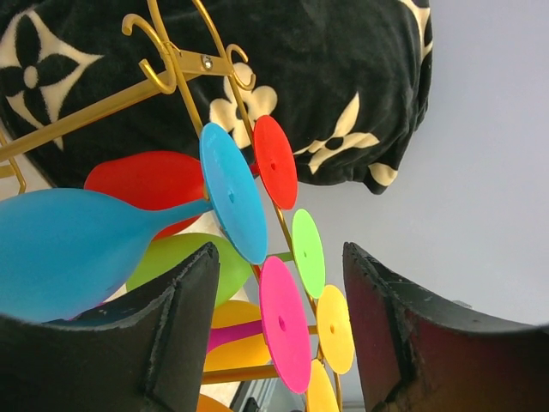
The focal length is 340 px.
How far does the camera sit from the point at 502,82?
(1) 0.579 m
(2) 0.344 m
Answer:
(1)
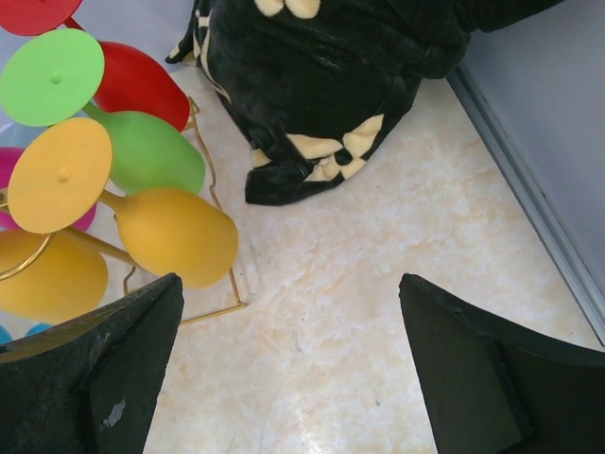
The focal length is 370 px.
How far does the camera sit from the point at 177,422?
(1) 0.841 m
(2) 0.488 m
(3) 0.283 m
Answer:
(2)
